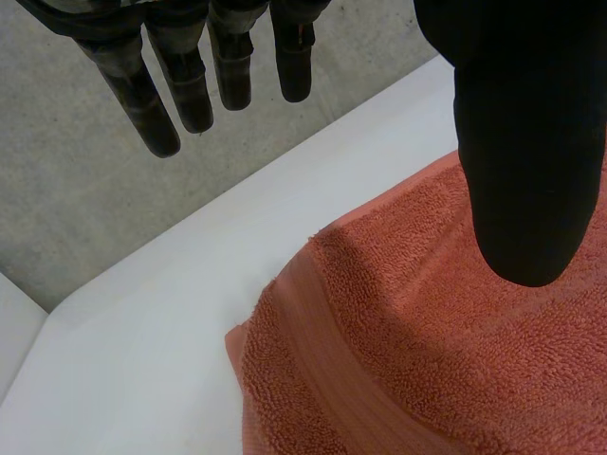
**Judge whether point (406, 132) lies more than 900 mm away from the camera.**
no

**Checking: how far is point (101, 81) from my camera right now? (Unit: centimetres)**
around 52.3 cm

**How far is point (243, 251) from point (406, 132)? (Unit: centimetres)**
around 25.1 cm

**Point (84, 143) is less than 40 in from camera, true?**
yes

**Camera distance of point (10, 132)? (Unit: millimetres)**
around 505 mm

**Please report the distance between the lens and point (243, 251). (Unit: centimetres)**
around 43.5 cm

